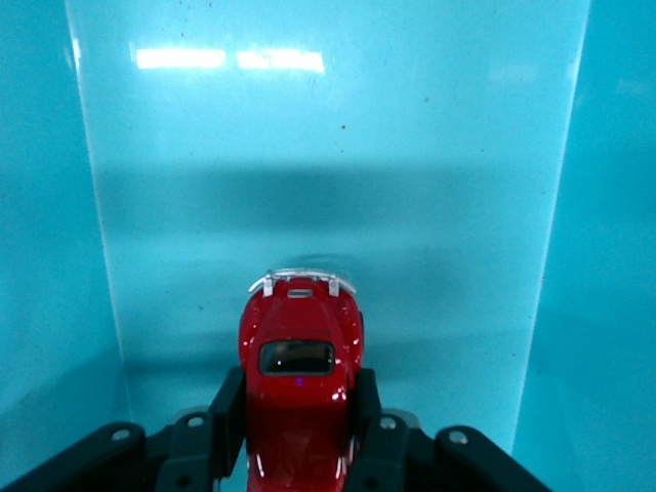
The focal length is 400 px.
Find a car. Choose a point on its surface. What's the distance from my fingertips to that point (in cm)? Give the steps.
Where the fingertips would meet: at (304, 392), depth ≈ 16.4 cm
Car: at (301, 335), depth ≈ 13.9 cm
Ahead = object depth - fingertip depth = 13.9 - 16.4 = -2.5 cm
Right of the fingertips ≈ 0.1 cm
Down from the fingertips ≈ -2.9 cm
Total distance = sqrt(ahead^2 + right^2 + down^2) = sqrt((-2.5)^2 + 0.1^2 + (-2.9)^2) = 3.8 cm
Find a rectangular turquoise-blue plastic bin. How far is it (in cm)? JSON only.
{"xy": [449, 154], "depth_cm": 18.6}
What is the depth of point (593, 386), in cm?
17.9
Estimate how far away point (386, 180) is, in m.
0.185
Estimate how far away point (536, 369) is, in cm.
21.8
